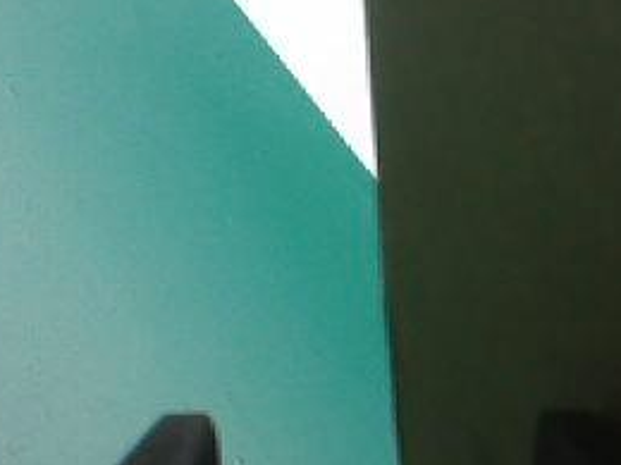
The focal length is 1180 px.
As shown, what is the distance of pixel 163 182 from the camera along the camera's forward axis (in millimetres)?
690

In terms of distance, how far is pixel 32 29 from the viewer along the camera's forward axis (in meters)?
0.697

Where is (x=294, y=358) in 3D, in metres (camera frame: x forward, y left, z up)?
(0.670, 0.008, -0.071)

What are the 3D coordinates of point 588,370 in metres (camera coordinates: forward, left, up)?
(0.112, -0.027, -0.013)

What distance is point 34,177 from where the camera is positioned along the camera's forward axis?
0.619 metres

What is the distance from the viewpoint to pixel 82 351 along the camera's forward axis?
0.566 metres

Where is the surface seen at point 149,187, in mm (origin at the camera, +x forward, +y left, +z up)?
(680, 92, 26)

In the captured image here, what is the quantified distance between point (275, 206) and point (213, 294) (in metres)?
0.112

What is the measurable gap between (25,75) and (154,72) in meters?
0.106

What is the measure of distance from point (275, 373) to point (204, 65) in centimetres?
24.8

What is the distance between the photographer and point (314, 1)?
1028 millimetres

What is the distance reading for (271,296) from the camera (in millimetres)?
690

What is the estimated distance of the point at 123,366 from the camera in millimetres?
578

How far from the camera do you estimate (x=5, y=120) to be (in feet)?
2.076

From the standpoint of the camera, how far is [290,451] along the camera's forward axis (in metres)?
0.619
